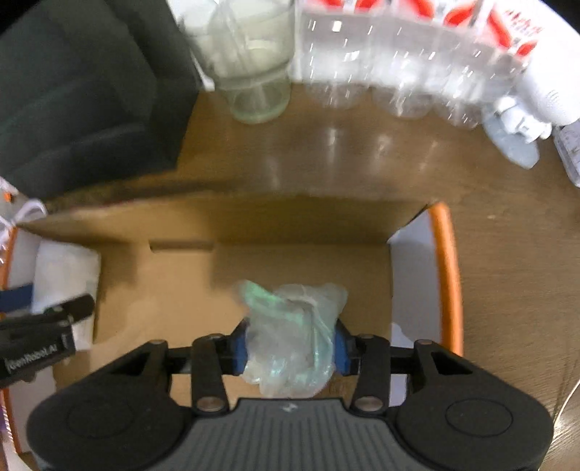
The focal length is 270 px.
[INFO] nearer of the point at (x=187, y=101) and the point at (x=103, y=315): the point at (x=103, y=315)
[INFO] the point at (x=397, y=80) camera distance: 19.9 centimeters
[INFO] the point at (x=107, y=87) compared to the point at (x=176, y=124), nearer: the point at (x=107, y=87)
[INFO] camera-to-point at (x=472, y=372) distance: 6.1 centimeters
[INFO] distance from the point at (x=156, y=404) to the point at (x=472, y=372): 8.6 centimeters
[INFO] camera depth of the point at (x=156, y=404): 5.1 centimeters
